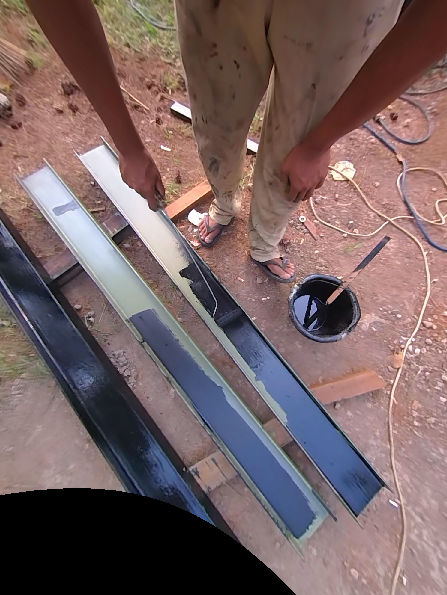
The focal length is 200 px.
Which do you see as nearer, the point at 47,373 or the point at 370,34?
the point at 370,34

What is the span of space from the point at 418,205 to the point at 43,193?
1.811 m

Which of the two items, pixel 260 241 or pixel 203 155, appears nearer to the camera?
pixel 203 155

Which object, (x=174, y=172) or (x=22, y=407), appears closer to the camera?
(x=22, y=407)

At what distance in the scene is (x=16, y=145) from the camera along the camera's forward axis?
1093mm

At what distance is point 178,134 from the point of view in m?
1.093

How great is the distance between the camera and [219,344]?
85.9 centimetres

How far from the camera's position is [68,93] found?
1.165 metres

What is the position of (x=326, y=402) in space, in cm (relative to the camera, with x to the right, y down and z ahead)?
(40.3, 41.0, 78.2)

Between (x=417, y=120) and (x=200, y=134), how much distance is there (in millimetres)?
1392

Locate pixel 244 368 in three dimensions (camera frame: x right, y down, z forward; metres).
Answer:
(0.080, 0.262, 0.742)

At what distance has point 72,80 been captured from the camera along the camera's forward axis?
116.8 centimetres

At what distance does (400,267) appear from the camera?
0.957 meters

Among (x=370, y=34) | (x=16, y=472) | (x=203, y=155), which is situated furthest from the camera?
(x=16, y=472)

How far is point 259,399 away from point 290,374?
0.586 ft

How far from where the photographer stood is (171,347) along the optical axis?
29.54 inches

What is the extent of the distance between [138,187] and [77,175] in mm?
855

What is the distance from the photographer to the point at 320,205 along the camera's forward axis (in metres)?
1.001

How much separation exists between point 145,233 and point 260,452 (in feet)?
3.069

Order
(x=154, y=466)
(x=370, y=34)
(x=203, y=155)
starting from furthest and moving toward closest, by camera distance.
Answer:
(x=154, y=466) > (x=203, y=155) > (x=370, y=34)

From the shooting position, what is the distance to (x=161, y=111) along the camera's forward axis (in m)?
1.143

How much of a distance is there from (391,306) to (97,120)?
5.937 feet

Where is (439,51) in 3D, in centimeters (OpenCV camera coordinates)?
(23.9, -27.3, 22.1)
